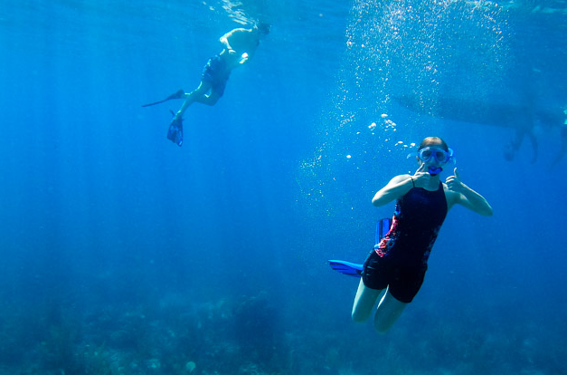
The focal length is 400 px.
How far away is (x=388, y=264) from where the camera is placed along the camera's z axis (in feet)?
12.7

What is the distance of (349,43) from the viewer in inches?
868

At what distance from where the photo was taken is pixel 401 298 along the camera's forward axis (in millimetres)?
3937

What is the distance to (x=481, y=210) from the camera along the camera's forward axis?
12.9ft

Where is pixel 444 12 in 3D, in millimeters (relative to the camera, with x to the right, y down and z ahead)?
(6124, -6644, 14900)

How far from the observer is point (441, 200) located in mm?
3746

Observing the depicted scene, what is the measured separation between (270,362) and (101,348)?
4.62 meters

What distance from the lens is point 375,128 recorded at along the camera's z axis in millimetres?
61223

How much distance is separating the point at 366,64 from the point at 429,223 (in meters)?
23.7

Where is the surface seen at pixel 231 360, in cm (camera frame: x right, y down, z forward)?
(-138, 471, 1128)

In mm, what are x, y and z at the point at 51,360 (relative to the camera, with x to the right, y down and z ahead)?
(-5688, 4230, 10344)

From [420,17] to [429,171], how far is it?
47.5ft

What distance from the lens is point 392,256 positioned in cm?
386

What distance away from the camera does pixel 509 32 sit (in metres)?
15.9

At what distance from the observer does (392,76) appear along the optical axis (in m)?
25.4
